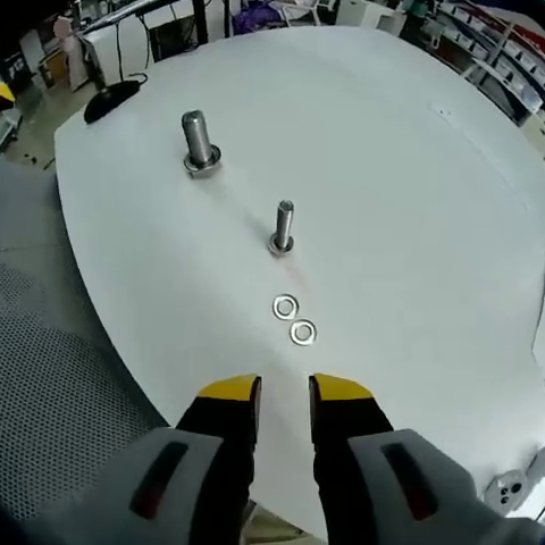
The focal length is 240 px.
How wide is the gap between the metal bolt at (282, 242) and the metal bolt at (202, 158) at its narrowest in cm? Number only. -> 8
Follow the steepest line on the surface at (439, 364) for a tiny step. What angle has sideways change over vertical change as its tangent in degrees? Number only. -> 90
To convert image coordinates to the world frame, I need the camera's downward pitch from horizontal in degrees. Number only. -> 72
